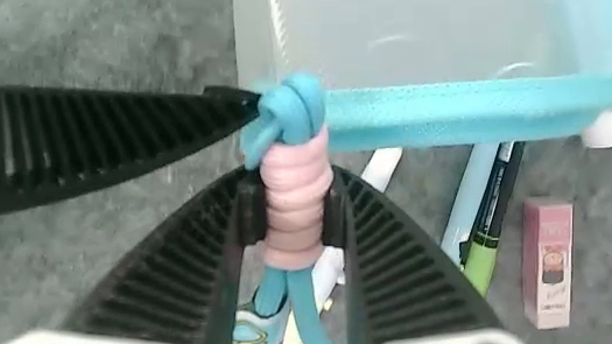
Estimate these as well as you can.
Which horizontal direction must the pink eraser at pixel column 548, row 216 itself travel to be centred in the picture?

Left

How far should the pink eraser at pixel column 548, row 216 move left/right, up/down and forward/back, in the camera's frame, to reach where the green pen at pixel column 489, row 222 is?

Left 2.6 cm, down 0.3 cm, forward 0.3 cm

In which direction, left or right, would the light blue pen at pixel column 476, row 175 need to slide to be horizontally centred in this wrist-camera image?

Left

